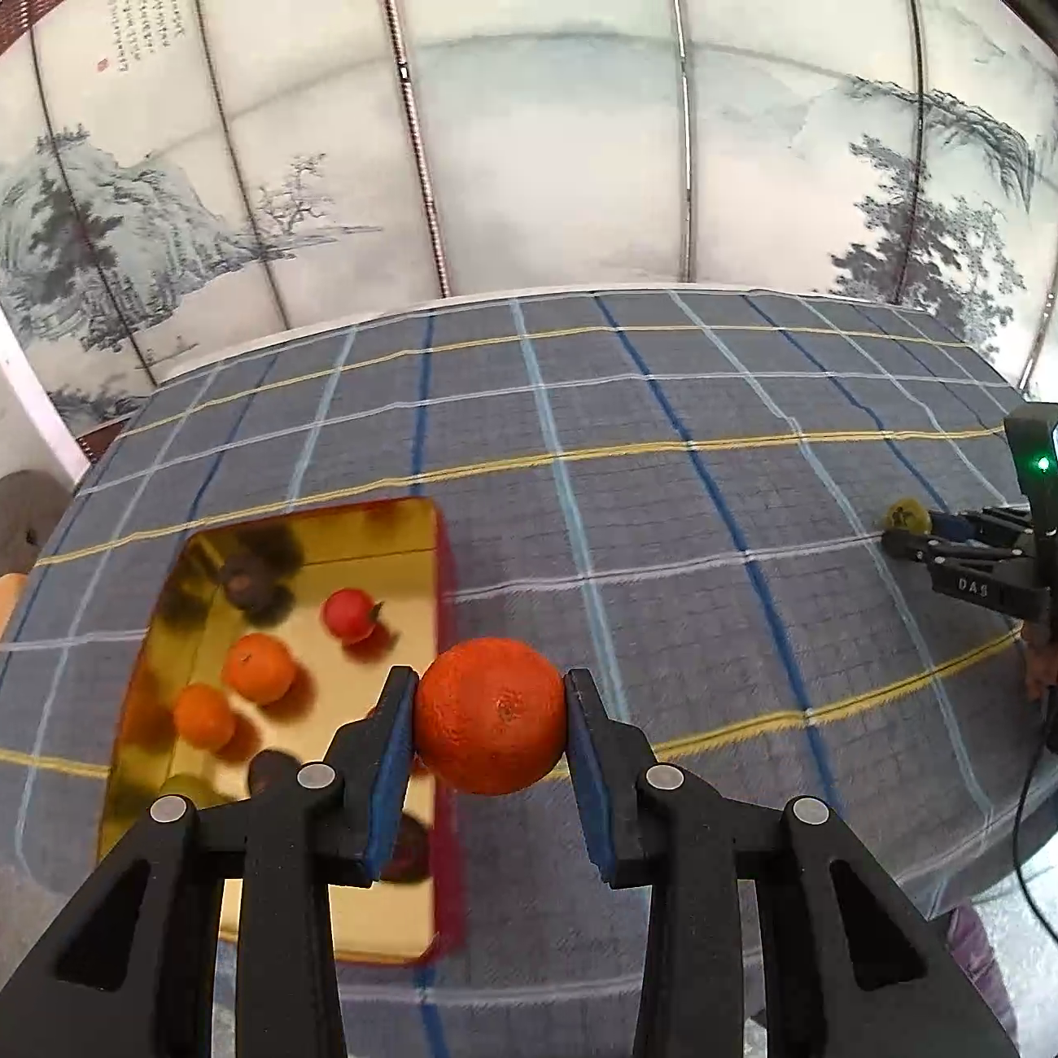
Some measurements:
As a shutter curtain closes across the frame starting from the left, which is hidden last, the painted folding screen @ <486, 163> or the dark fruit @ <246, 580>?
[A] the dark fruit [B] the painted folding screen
[B] the painted folding screen
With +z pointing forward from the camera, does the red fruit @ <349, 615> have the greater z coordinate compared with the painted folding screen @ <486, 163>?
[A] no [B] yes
[A] no
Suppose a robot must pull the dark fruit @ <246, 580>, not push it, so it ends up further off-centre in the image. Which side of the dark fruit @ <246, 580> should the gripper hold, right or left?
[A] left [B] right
[A] left
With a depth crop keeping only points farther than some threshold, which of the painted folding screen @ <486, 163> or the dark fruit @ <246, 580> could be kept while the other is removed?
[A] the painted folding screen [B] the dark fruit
[A] the painted folding screen
